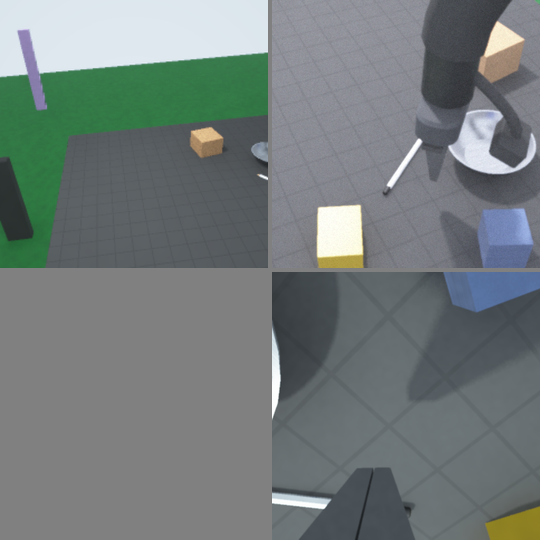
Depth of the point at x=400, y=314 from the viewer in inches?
Around 5.3 inches.
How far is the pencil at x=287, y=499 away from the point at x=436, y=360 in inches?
Estimated: 5.2 inches.
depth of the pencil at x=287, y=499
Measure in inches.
Its depth is about 7.0 inches.
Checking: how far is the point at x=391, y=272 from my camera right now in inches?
Looks like 5.1 inches.
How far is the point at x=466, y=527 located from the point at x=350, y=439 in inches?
My estimate is 4.3 inches.
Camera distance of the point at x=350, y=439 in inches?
It's 6.5 inches away.
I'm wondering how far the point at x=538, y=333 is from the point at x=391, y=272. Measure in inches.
Roughly 3.2 inches.
